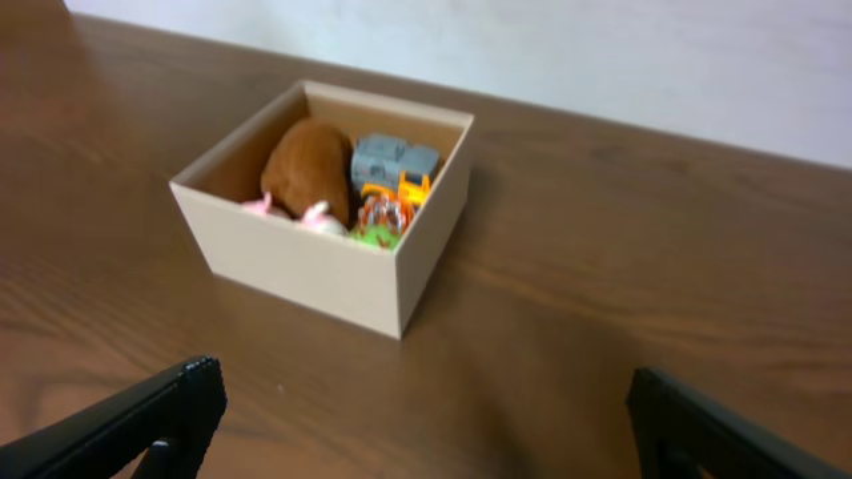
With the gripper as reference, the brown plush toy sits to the left.
